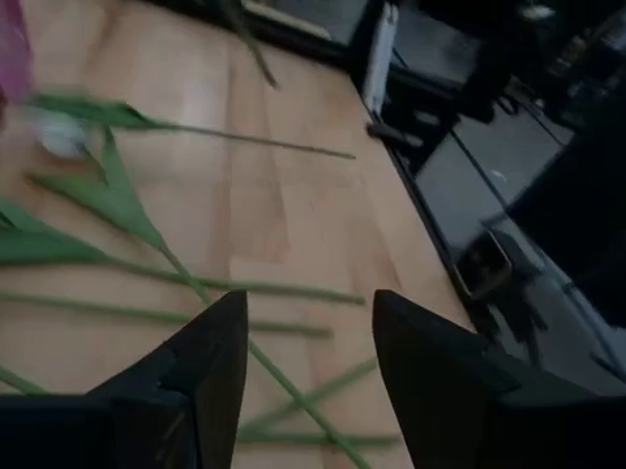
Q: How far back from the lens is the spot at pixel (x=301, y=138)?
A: 44.6 cm
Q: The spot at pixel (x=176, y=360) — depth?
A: 6.6 cm
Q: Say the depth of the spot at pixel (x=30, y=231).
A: 22.5 cm
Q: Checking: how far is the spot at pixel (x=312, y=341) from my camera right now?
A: 26.4 cm
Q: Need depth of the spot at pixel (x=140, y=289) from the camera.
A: 23.5 cm
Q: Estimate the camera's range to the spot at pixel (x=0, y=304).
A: 19.6 cm
